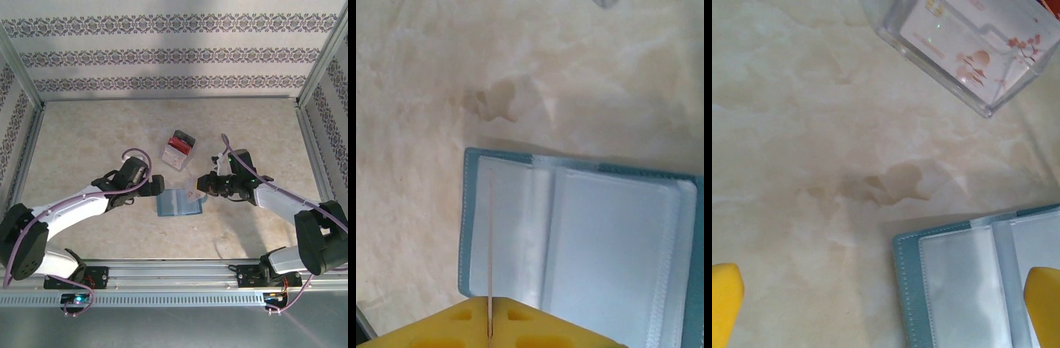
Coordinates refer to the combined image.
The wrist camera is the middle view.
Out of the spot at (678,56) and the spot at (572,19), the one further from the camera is the spot at (572,19).
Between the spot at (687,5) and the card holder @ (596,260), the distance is 11 centimetres.
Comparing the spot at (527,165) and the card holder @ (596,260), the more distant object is the spot at (527,165).
